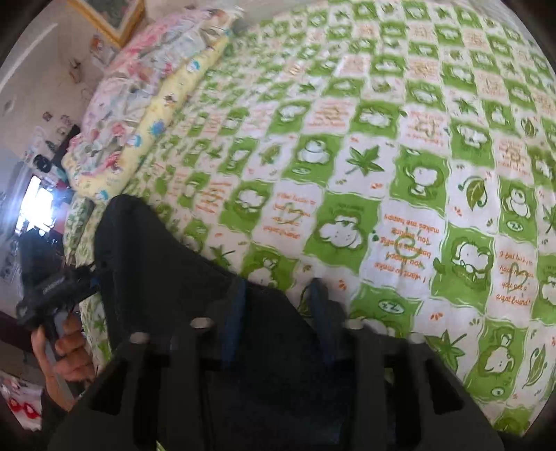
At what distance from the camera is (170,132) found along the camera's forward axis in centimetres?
29.9

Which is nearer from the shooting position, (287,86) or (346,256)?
(346,256)

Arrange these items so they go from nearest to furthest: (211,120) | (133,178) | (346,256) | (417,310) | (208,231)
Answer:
(417,310) → (346,256) → (208,231) → (211,120) → (133,178)

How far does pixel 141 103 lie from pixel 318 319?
1.327 ft

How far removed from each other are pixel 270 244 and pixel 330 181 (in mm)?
56

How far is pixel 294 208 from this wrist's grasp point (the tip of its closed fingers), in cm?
5.1

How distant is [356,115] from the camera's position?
0.140 metres

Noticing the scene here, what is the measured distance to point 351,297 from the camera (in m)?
0.103

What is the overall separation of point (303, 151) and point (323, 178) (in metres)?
0.031

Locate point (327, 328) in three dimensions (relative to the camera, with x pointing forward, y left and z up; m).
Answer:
(0.073, -0.019, -0.038)

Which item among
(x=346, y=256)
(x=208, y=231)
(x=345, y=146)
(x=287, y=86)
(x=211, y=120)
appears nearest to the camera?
(x=346, y=256)

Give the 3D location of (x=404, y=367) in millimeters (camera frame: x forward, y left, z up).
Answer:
(53, -45, -49)

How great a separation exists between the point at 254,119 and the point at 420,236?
0.182 meters

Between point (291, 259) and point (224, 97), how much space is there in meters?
0.254

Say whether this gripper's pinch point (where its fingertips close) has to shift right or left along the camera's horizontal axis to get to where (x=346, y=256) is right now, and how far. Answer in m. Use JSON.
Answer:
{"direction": "right", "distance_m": 0.037}

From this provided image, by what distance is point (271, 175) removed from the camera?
6.20 inches

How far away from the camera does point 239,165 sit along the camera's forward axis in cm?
17.9

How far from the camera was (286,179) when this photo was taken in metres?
0.149

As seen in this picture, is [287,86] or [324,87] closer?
[324,87]

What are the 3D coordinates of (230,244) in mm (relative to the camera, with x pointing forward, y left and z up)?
(152, 33, -12)

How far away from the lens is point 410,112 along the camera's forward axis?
120mm

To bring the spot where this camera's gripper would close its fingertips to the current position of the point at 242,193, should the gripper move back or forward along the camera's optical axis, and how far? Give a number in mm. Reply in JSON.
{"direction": "forward", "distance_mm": 36}

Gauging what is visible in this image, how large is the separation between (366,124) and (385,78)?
70mm

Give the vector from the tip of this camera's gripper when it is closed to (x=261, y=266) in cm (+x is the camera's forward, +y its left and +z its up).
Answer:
(0.5, 1.1, 1.2)

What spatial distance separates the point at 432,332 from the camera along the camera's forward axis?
0.075 m

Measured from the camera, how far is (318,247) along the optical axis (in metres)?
0.121

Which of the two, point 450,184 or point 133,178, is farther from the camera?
point 133,178
